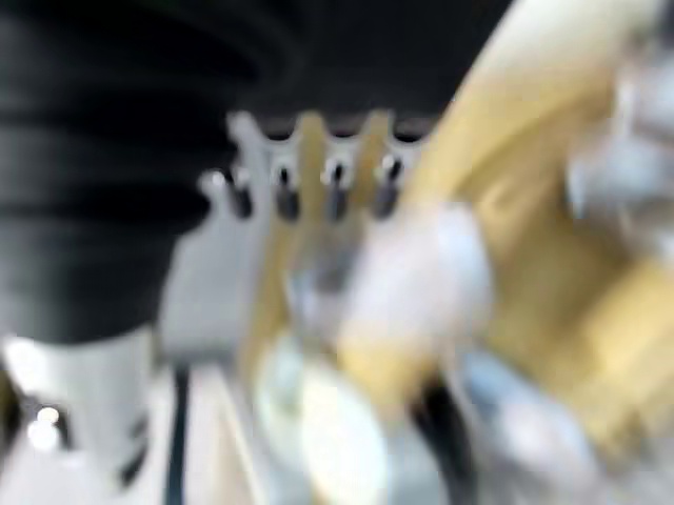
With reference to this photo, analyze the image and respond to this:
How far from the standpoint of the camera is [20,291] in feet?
0.232

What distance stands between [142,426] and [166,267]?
0.384 ft

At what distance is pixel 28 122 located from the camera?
0.050 meters

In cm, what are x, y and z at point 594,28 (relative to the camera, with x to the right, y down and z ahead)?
(22.9, -20.2, 27.6)

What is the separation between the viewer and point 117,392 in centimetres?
13.0

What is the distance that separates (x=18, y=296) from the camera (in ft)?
0.232

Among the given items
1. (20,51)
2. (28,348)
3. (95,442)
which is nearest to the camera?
(20,51)

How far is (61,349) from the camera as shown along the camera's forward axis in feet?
0.283

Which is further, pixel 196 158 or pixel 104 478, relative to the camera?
pixel 104 478

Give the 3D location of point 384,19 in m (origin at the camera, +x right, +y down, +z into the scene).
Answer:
(0.011, -0.043, 0.058)

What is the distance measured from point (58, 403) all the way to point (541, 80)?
15.57 inches

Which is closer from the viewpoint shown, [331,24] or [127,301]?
[331,24]

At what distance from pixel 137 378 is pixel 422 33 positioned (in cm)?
14.2

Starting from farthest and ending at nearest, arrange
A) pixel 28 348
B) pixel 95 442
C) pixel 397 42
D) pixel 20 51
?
pixel 95 442
pixel 28 348
pixel 397 42
pixel 20 51

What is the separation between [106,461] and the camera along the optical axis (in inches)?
6.21

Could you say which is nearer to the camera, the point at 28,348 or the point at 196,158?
the point at 196,158

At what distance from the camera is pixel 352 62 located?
0.064 metres

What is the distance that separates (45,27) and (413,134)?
8.5 cm

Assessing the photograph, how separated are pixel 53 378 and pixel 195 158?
0.079m

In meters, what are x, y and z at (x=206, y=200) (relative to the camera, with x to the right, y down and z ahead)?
(-0.025, -0.015, 0.072)

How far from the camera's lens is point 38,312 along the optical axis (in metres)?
0.075

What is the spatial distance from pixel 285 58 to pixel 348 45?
0.012 meters

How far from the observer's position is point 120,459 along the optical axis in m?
0.160
